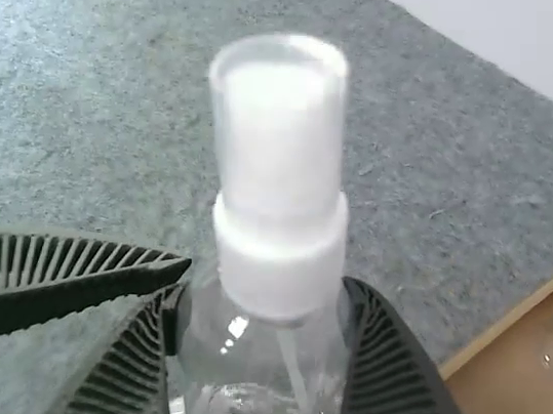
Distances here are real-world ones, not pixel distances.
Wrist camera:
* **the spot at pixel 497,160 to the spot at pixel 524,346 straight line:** 16.9 centimeters.
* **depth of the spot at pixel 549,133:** 43.9 centimeters.
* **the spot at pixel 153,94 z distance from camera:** 40.8 centimeters.
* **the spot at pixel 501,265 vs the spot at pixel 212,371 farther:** The spot at pixel 501,265.
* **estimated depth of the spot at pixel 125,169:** 36.7 centimeters.
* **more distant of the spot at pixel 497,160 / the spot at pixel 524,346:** The spot at pixel 497,160.
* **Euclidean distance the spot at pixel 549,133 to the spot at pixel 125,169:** 38.8 centimeters.
